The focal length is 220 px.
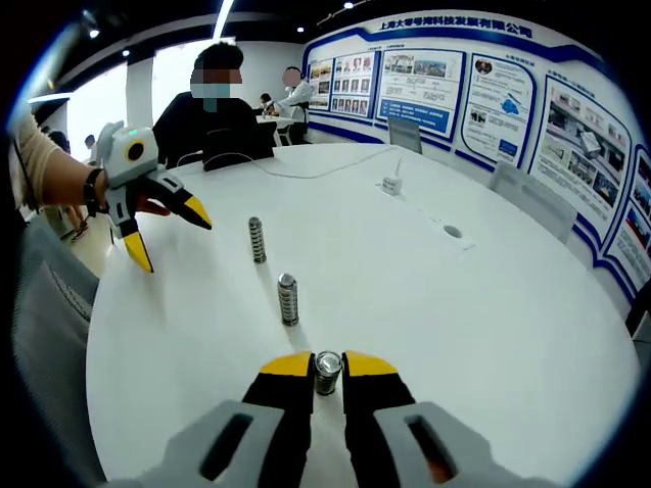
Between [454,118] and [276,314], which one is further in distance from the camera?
[454,118]

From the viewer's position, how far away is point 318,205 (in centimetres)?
38.0

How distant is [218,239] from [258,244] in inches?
3.62

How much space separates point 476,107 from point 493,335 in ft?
6.936

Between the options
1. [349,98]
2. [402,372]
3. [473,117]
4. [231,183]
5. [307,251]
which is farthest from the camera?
[349,98]

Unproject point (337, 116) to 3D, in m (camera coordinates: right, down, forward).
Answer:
(0.192, -2.084, 3.085)

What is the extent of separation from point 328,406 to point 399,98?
277.8 centimetres

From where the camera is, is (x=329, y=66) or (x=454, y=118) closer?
(x=454, y=118)

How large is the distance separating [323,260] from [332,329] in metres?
0.097

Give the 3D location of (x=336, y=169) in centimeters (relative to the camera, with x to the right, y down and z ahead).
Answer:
(3.0, -20.1, 55.9)

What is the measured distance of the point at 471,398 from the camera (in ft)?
0.402

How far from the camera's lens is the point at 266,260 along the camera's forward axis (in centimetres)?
25.6

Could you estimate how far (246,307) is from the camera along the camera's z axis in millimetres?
198

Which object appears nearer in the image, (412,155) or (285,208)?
(285,208)

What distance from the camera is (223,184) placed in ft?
1.487

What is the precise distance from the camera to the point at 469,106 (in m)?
1.355

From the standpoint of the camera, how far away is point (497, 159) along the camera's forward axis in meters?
1.343

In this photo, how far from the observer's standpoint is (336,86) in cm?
283.9

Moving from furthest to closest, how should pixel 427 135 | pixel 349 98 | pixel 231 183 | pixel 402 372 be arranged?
pixel 349 98 > pixel 427 135 > pixel 231 183 > pixel 402 372

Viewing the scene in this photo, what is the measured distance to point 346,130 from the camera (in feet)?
9.902

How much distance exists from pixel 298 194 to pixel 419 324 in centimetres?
32.1

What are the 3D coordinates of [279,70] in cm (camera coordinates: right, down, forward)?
(-94.8, -354.4, 327.2)

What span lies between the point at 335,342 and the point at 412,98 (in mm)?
2599
